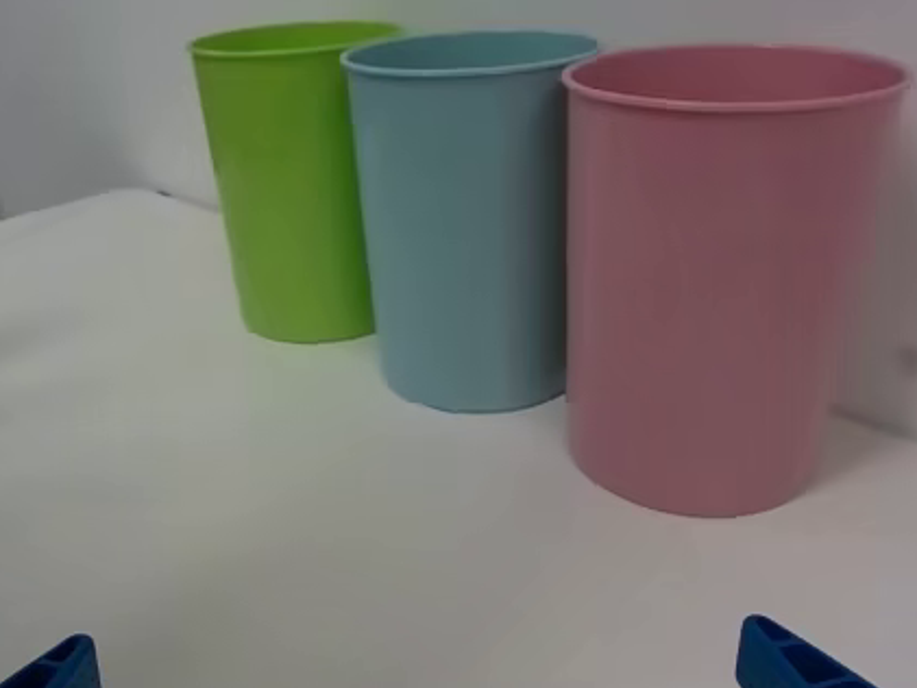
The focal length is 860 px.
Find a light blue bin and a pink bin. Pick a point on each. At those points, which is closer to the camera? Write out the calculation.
Light blue bin: at (460, 173), depth ≈ 49.5 cm
Pink bin: at (715, 240), depth ≈ 39.6 cm
Compare the depths: 39.6 < 49.5
Answer: pink bin
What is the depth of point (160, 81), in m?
0.990
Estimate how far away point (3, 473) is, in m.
0.554
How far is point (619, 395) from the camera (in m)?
0.469
